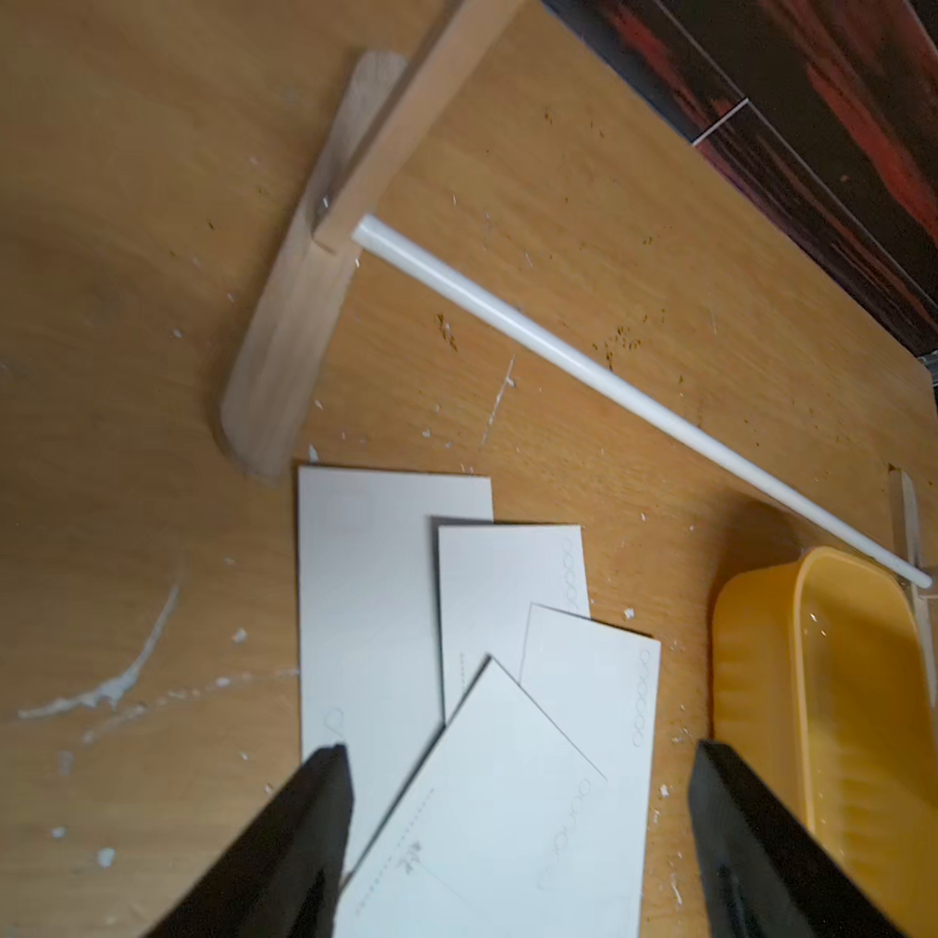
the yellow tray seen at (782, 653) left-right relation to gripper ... Right
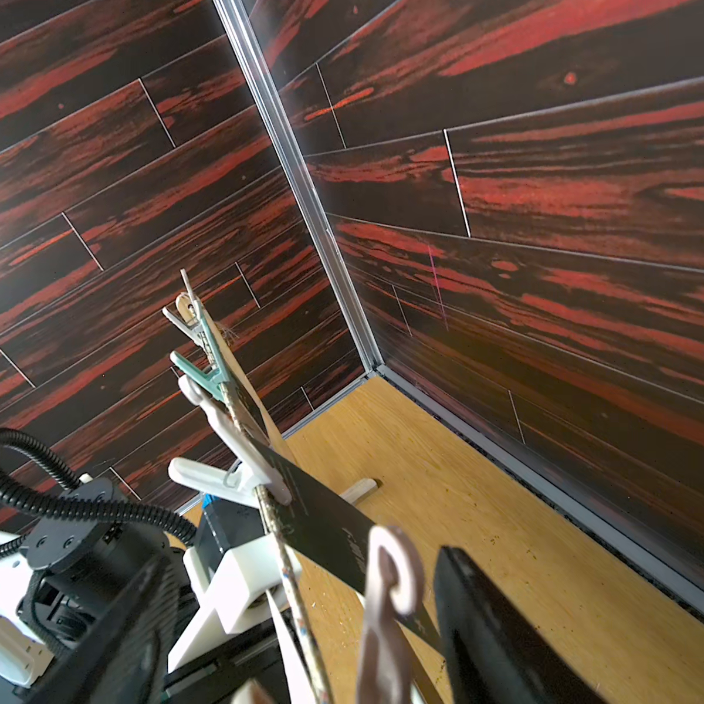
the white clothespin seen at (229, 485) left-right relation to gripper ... Left
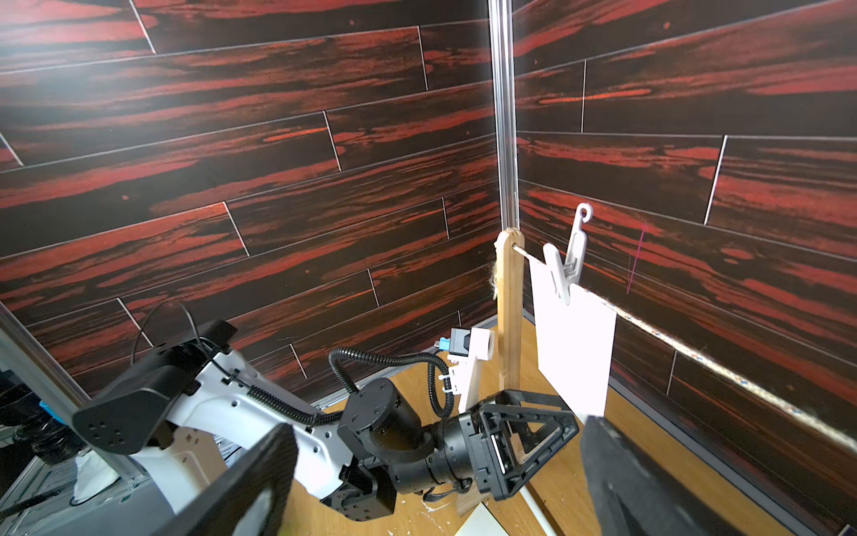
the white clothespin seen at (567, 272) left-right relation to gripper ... Right
